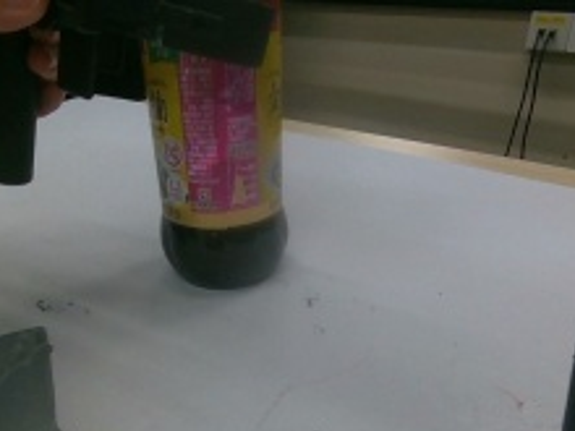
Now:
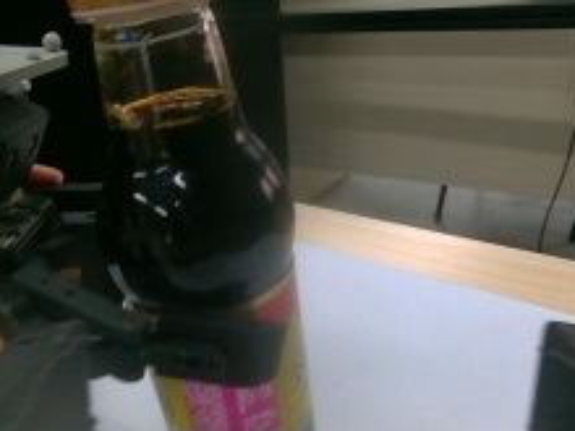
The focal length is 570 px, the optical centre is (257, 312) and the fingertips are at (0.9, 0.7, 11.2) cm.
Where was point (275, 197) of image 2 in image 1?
out of view
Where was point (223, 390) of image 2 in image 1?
[214, 79]
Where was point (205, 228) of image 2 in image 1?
out of view
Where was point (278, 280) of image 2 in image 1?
out of view
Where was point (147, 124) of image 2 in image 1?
out of view
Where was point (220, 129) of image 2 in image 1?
out of view
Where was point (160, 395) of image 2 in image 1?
[155, 103]
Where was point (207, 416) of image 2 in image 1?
[197, 111]
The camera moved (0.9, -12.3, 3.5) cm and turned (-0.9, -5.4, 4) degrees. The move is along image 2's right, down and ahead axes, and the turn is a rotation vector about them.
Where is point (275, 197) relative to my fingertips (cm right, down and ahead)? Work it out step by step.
In image 1: out of view, so can't triangulate
Depth ≈ 17.4 cm
Right of the camera = (x - centre x) * depth / focal length = (275 - 257) * 17.4 / 570 = 0.5 cm
Down from the camera = (y - centre y) * depth / focal length = (197 - 312) * 17.4 / 570 = -3.5 cm
Offset = (right, down, depth) - fingertips = (0.5, -3.5, 17.4) - (0.9, 0.7, 11.2) = (-0.4, -4.2, 6.2) cm
Between the fingers? no
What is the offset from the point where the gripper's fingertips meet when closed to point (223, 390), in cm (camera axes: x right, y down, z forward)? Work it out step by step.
In image 1: (214, 79)
Lens distortion: small
With the camera's turn undone = (214, 79) rotated by (0.9, 5.4, -4) degrees = (251, 71)
Parallax in y = 71 - 390 = -319 px
Pixels from centre = 71 - 312 = -241 px
Depth = (focal length * move down - pixels from centre * move ahead) / parallax = (570 * (-12.3) - (-241) * 3.5) / (-319) = (-7011 - (-843.5)) / (-319) = -6167.5 / (-319) = 19.3 cm
Right of the camera = (x - centre x) * depth / focal length = (223 - 257) * 19.3 / 570 = -1.2 cm
Down from the camera = (y - centre y) * depth / focal length = (390 - 312) * 19.3 / 570 = 2.6 cm
Offset = (right, down, depth) - fingertips = (-1.2, 2.6, 19.3) - (0.9, 0.7, 11.2) = (-2.1, 1.9, 8.1) cm
Between the fingers? no
